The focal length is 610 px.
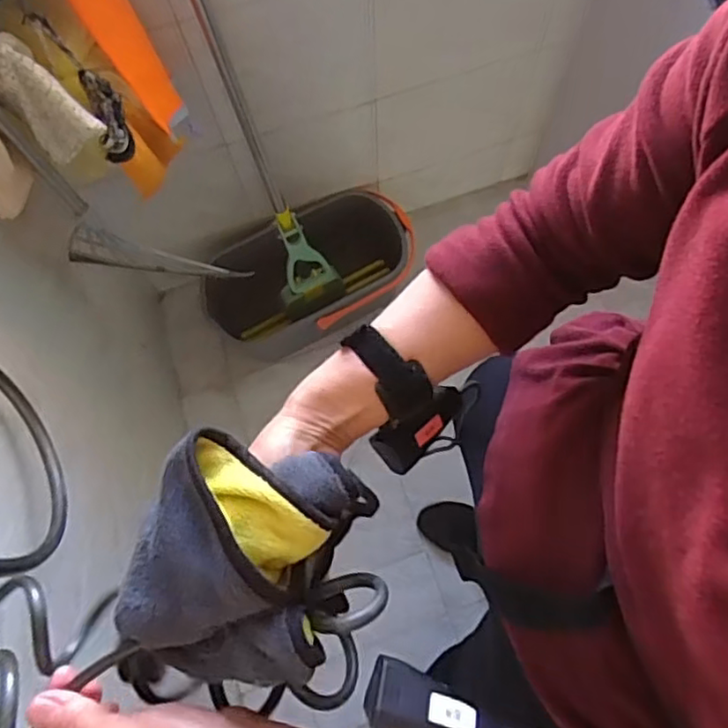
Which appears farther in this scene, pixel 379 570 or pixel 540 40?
pixel 379 570

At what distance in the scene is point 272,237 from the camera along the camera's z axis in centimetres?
126.1

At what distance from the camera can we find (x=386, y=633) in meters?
1.267

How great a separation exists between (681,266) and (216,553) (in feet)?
0.864

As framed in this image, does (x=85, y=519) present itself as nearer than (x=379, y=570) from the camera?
Yes

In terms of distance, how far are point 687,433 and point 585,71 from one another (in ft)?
4.184

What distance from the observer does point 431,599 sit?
50.57 inches

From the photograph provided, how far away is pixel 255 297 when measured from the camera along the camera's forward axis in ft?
4.351

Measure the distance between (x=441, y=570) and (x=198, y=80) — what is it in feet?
3.279

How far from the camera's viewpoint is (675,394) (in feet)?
0.853

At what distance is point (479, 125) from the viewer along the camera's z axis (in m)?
1.272

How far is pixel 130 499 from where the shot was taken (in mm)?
950

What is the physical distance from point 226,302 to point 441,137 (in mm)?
586

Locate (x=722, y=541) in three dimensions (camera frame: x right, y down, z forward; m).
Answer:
(0.128, 0.060, 0.242)

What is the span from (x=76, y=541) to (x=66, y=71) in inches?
21.44

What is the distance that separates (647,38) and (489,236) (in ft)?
3.899

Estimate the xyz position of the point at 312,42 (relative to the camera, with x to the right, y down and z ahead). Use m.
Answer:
(-0.083, -0.514, 0.891)

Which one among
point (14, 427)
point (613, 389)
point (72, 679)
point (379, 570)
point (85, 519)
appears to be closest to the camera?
point (72, 679)

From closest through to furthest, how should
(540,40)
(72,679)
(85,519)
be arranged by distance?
(72,679) < (85,519) < (540,40)

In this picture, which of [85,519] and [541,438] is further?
[85,519]

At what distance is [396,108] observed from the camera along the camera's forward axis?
1.124 meters

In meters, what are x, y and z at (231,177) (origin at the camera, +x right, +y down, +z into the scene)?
(-0.247, -0.349, 1.080)

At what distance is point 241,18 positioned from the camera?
31.09 inches
